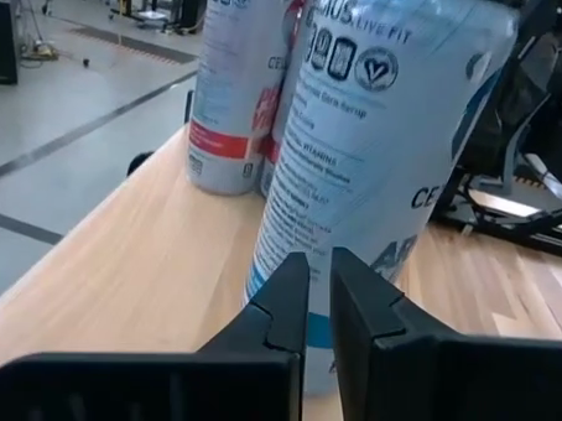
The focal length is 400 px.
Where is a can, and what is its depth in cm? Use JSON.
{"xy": [250, 13], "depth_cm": 23.1}
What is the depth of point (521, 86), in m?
1.648
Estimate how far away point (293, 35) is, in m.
0.247
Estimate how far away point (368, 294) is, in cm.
7.7
